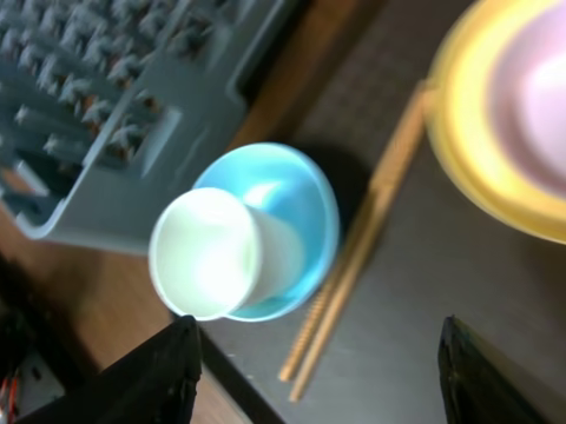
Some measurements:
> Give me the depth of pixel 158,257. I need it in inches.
9.3
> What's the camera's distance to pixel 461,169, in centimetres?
23.4
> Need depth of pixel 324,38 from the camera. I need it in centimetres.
31.4
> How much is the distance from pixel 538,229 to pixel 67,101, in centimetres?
46.7
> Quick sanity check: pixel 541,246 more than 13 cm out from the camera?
yes
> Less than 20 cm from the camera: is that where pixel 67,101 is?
no
